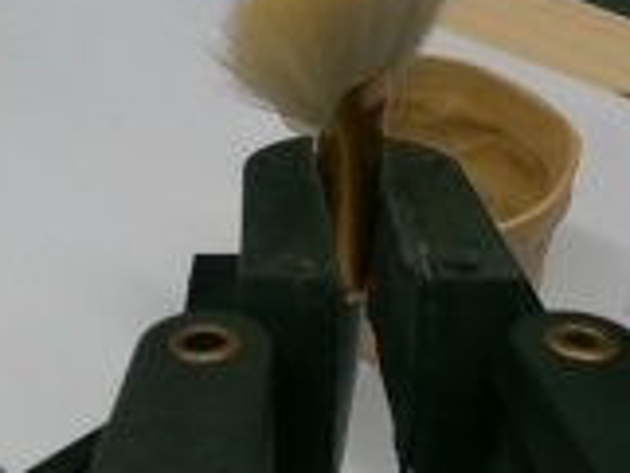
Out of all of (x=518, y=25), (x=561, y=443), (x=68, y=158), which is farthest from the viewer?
(x=518, y=25)

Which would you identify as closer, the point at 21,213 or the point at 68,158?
the point at 21,213

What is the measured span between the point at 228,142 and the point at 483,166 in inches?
4.57

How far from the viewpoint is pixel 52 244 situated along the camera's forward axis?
1.018 ft

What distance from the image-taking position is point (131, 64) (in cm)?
38.4

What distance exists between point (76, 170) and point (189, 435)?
0.294 metres

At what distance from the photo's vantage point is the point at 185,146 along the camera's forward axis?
348 mm

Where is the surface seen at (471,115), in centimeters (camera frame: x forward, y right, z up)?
(26.8, 4.9, 3.8)

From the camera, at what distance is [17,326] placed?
285 millimetres

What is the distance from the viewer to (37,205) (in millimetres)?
323

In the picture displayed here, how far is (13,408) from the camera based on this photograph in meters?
0.264

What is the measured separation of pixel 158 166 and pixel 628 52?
0.821 ft

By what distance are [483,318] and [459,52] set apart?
0.335 m

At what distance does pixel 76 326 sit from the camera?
286 millimetres

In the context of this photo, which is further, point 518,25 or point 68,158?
point 518,25

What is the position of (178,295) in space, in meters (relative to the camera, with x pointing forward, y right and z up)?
(0.296, -0.048, -0.020)

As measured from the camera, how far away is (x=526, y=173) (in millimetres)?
264

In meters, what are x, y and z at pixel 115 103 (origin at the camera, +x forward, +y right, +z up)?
(0.365, -0.087, 0.058)

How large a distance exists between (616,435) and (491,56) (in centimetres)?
35.1

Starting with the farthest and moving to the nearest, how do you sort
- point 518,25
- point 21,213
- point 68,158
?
point 518,25 → point 68,158 → point 21,213

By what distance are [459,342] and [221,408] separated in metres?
0.024

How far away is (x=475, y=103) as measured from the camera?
0.264m

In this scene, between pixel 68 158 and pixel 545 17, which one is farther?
pixel 545 17
